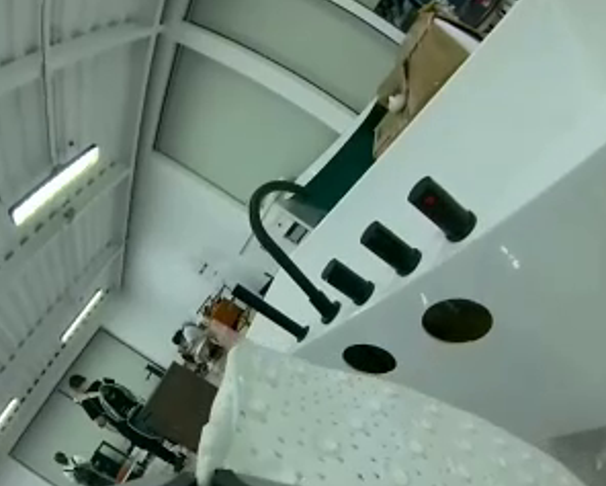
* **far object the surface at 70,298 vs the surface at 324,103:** The surface at 70,298
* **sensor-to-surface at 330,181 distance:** 2.95 m
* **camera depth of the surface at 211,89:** 3.39 m
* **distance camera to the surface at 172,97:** 3.52 m
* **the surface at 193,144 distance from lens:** 3.89 m
